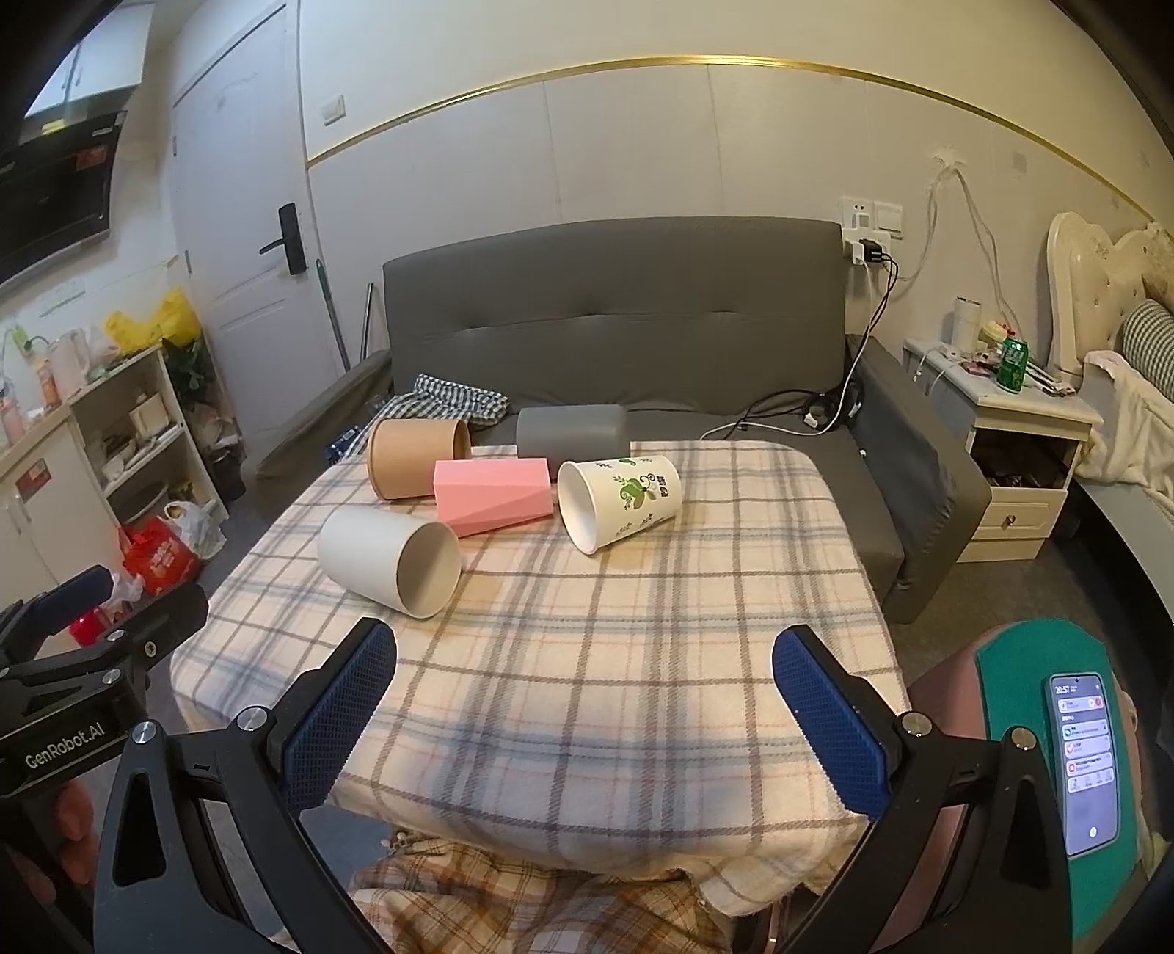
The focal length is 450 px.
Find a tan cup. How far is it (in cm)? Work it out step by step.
Pixel: (405, 452)
Edges: (419, 419), (419, 496)
Span in the image = 496 - 419 = 77 px
Actual span ≈ 7.5 cm
Depth = focal length × actual span / span in the image = 450 × 7.5 / 77 = 43.8 cm
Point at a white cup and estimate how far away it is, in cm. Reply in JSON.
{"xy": [609, 501], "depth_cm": 32.0}
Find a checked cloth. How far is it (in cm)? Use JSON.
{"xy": [588, 713], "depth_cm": 23.6}
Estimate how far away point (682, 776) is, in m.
0.196
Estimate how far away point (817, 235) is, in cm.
77.9
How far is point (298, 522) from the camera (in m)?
0.436
